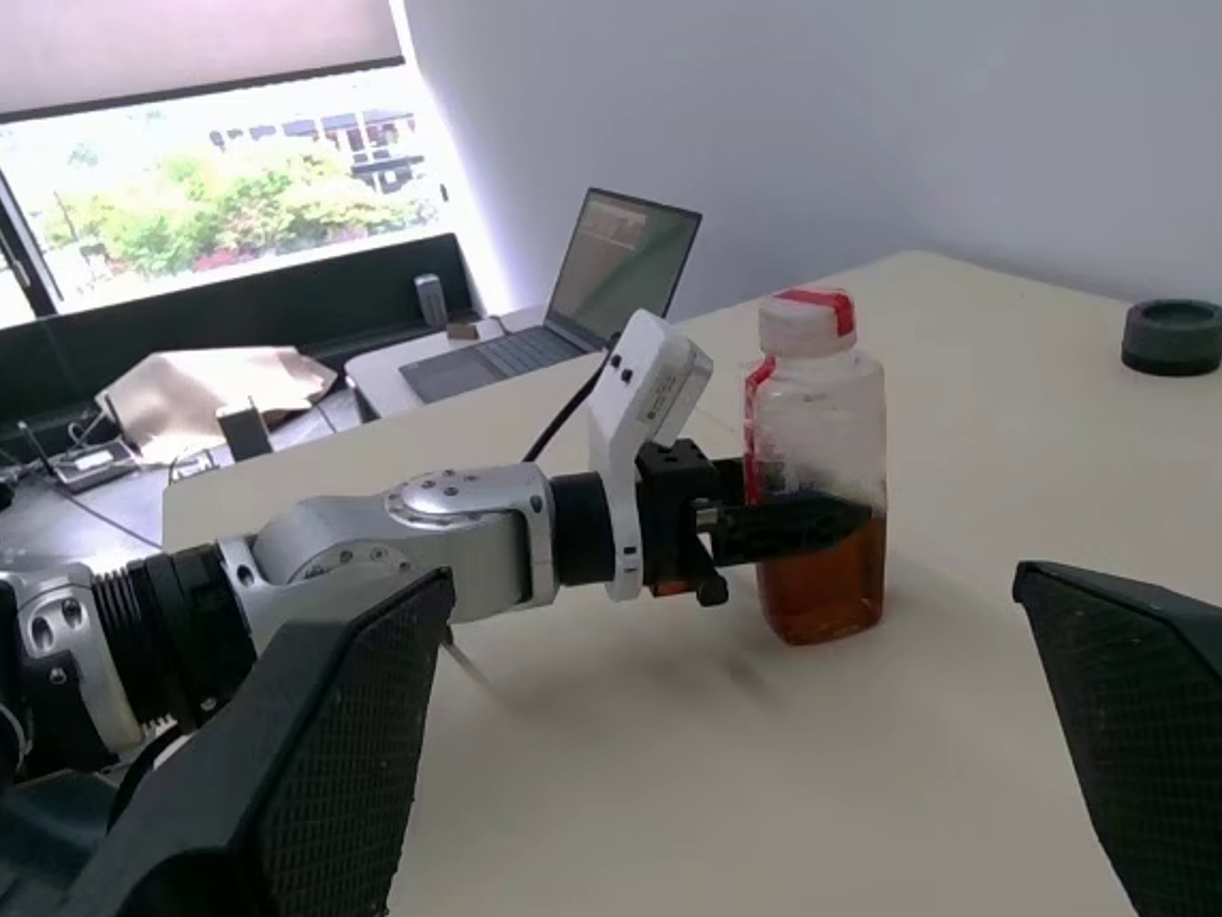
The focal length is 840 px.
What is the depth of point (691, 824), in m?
0.321
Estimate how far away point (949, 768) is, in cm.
32.4
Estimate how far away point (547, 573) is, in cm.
34.1
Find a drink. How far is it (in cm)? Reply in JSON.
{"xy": [821, 588], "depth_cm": 37.5}
